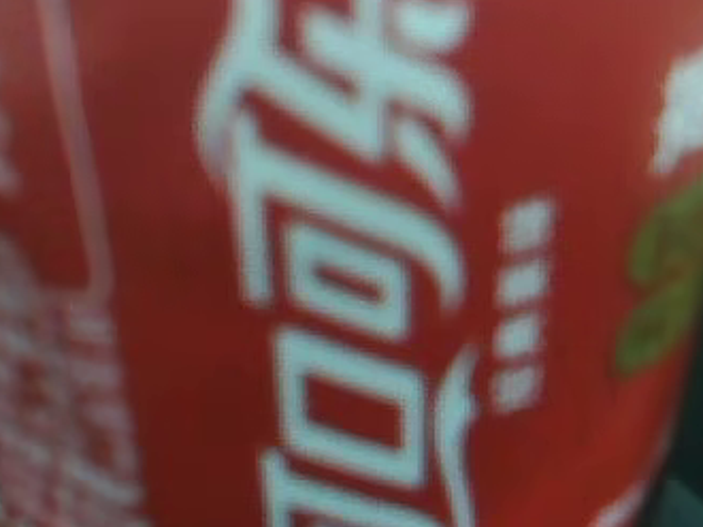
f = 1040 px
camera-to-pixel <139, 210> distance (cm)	5.3
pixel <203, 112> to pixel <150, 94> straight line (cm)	0.3
